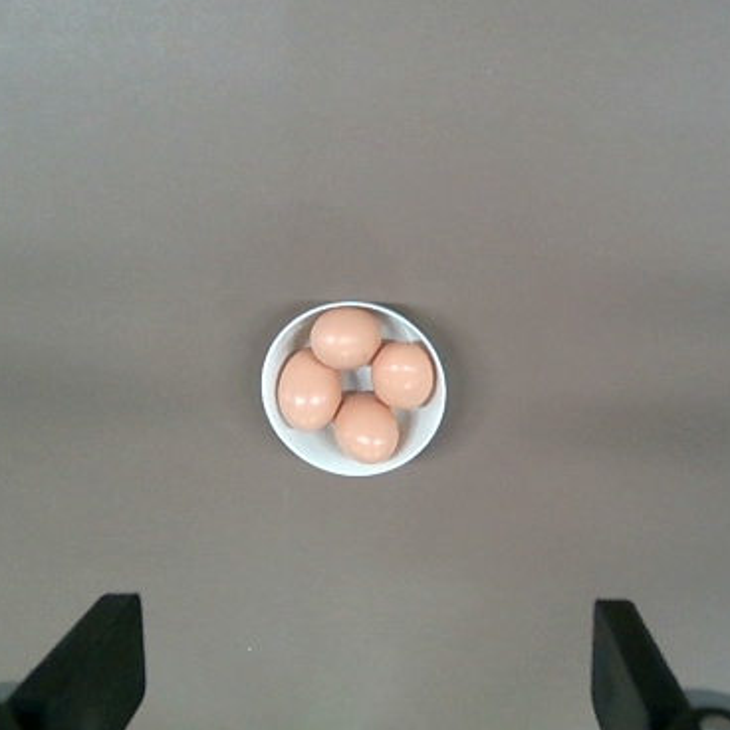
Query: Side offset from my fingertips to the bowl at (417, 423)? Reply in plain English.
Result: With respect to the gripper tips, the lateral displacement of the bowl is 0.9 cm right.
Query: How far is the orange-brown egg at (401, 367) from the end effector fingertips? Reply in plain English.
Result: The gap between the jaw tips and the orange-brown egg at (401, 367) is about 32.8 cm.
Query: Moving forward 20 cm along where it's aimed, does the hand stay short of the bowl?
Result: Yes
